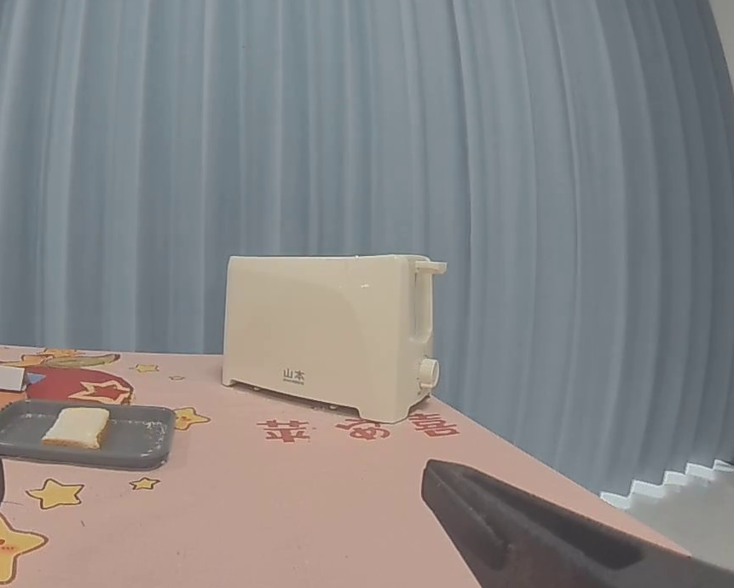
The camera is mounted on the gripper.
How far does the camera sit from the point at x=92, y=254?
101.7 centimetres.
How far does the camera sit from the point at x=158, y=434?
33.4 centimetres.
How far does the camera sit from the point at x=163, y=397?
44.7 centimetres.
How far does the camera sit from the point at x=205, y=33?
106.3 centimetres.
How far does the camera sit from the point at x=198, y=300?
111.4 centimetres.
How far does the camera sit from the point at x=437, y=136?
132.0 centimetres.
